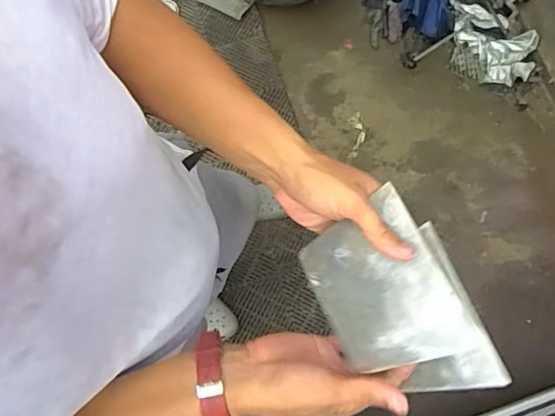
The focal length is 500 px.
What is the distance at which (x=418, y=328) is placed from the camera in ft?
1.34

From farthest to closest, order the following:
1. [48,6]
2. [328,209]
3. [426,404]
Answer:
[426,404] → [328,209] → [48,6]

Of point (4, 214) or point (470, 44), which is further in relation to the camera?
point (470, 44)

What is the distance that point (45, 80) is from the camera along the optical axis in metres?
0.28

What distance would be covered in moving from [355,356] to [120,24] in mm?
347

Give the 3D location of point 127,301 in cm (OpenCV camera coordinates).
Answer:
(-11.7, 7.3, 39.1)

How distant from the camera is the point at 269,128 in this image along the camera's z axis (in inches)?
17.09

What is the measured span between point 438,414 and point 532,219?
0.70 meters

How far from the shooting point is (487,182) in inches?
65.46

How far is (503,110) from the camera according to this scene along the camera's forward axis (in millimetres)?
1700

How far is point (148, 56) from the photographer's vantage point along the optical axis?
43.9 centimetres

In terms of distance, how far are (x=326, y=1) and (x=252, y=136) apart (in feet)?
4.92

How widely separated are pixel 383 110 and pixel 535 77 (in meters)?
0.52

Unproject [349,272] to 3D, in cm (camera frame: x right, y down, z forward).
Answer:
(6.1, 5.5, 42.8)

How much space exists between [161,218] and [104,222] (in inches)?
3.51

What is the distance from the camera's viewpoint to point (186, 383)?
423 millimetres

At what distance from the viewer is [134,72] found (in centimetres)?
44.6

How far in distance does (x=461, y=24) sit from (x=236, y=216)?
1213 mm

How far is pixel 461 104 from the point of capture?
171.8cm

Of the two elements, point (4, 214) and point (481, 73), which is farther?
point (481, 73)

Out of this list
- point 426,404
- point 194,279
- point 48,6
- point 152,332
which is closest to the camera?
point 48,6

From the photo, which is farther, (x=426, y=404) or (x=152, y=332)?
(x=426, y=404)

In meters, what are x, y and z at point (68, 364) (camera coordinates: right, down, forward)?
(-0.137, 0.103, 0.330)
